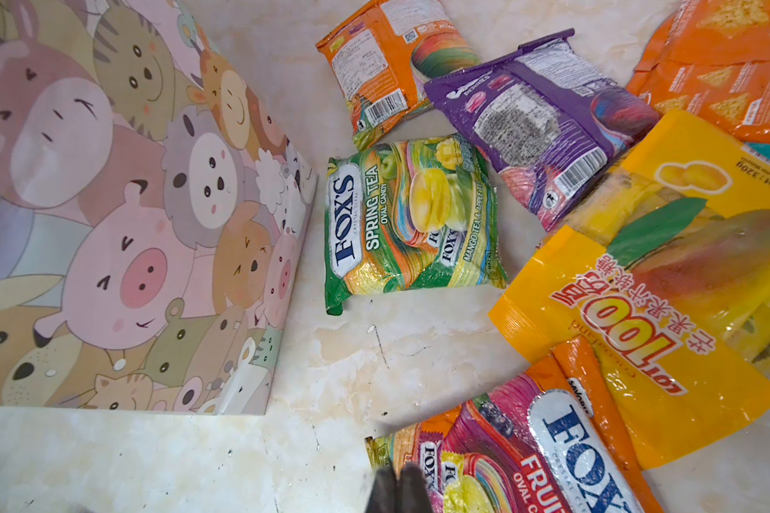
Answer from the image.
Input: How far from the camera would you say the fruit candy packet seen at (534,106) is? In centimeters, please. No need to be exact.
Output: Maybe 28cm.
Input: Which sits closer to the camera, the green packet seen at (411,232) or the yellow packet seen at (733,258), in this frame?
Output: It's the yellow packet.
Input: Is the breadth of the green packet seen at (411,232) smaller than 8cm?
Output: No.
